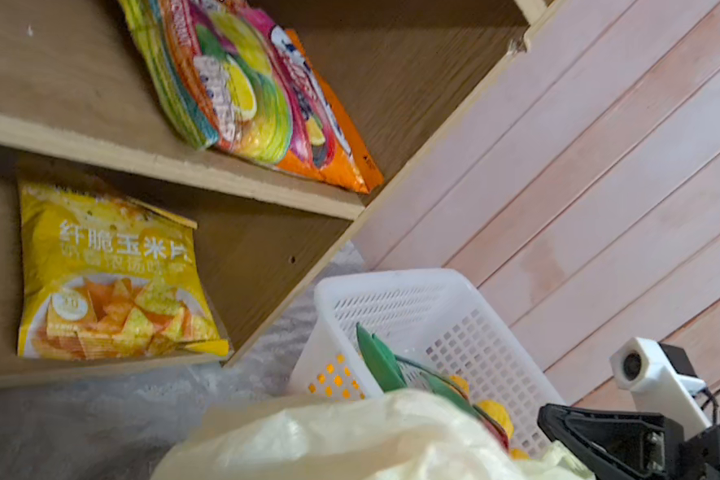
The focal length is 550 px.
Moving the yellow chip packet at <111, 278> over to the bright candy packet at <246, 98> requires a horizontal shift in the frame to the right.
The answer for where the bright candy packet at <246, 98> is vertically in the image relative to the yellow chip packet at <111, 278> is up.
